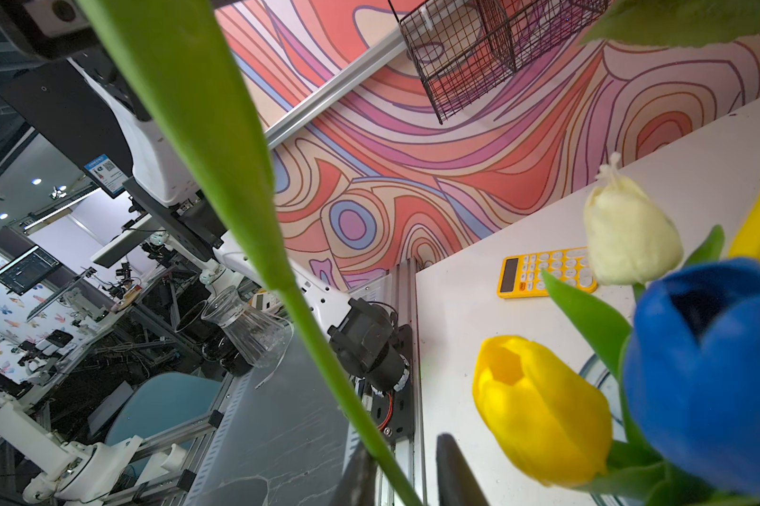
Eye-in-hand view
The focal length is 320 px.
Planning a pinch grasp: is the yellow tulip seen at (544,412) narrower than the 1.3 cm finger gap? no
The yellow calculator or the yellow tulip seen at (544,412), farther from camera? the yellow calculator
